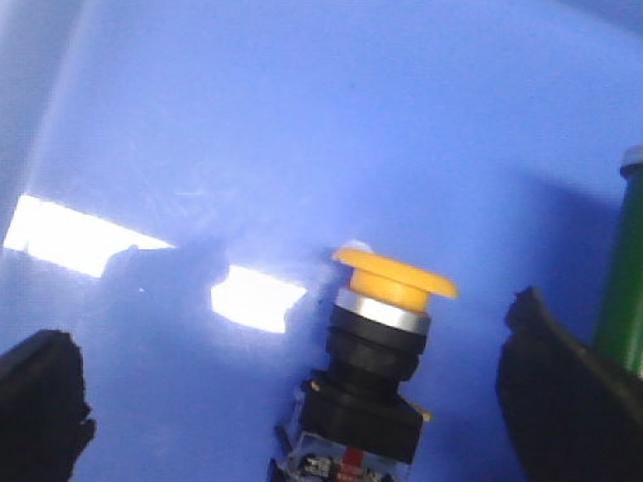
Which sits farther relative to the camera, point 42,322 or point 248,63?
point 248,63

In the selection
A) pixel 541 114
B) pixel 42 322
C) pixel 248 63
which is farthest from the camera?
pixel 541 114

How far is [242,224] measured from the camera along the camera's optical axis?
0.671 feet

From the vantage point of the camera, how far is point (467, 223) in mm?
221

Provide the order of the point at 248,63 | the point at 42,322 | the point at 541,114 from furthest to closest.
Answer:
the point at 541,114 > the point at 248,63 > the point at 42,322

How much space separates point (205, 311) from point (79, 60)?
0.291 feet

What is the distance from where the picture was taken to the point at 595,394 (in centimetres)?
8.4

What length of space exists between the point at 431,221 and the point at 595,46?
0.092 meters

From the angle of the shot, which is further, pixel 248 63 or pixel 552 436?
pixel 248 63

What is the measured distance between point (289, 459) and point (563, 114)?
0.153 metres

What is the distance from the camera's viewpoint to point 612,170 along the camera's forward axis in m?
0.234

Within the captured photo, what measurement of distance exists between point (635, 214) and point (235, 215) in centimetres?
11.6

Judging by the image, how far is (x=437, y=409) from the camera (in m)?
0.213

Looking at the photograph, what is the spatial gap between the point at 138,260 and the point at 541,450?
0.136 metres

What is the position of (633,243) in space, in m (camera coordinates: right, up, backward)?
(0.081, -0.001, -0.169)

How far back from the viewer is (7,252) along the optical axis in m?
0.185

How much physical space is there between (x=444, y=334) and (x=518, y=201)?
0.054m

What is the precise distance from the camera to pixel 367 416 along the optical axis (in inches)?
7.02

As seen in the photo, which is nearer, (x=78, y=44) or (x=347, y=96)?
(x=78, y=44)

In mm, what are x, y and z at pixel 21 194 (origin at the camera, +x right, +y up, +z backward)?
(-91, 14, -187)

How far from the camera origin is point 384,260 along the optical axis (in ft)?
0.590

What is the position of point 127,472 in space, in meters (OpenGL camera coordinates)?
(-0.059, -0.070, -0.190)

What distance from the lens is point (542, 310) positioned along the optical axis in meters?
0.102
